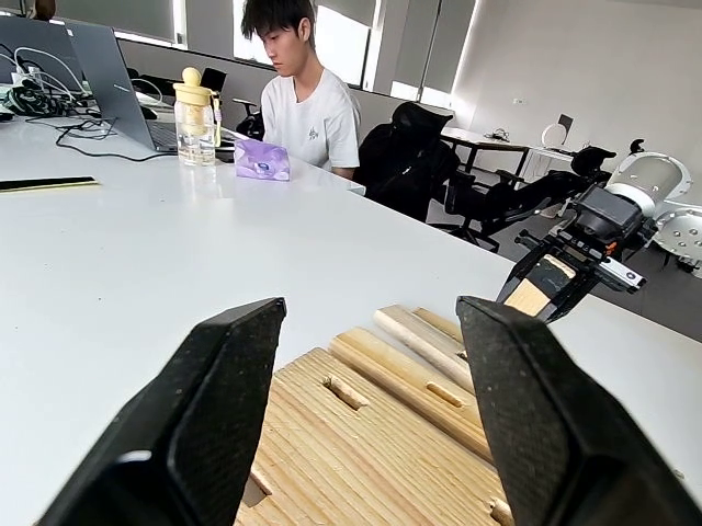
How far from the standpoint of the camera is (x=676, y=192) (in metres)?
0.282

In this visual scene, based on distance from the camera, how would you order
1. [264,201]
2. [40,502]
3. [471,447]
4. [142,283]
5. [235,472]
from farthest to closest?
1. [264,201]
2. [142,283]
3. [471,447]
4. [40,502]
5. [235,472]

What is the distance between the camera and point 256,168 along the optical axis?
72.7 centimetres

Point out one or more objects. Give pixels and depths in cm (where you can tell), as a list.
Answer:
- laptop (111, 77)
- bottle (195, 103): 67.7 cm

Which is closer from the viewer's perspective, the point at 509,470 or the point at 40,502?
the point at 509,470

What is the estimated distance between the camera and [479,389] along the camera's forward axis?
84 mm

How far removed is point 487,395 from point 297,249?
43.8 centimetres

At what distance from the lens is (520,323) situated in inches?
2.84

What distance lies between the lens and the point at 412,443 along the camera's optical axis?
0.223 metres

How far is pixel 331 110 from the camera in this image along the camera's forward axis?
1022mm

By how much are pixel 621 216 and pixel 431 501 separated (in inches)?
10.32

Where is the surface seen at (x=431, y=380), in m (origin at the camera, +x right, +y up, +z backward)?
(0.060, -0.083, -0.286)

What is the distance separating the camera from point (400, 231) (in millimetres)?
639

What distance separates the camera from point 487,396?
0.079 m

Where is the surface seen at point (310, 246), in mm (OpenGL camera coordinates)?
(-77, 59, -507)

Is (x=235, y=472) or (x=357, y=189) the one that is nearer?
(x=235, y=472)

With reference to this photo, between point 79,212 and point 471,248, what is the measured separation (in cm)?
62.2

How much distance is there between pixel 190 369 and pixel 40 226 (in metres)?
0.508
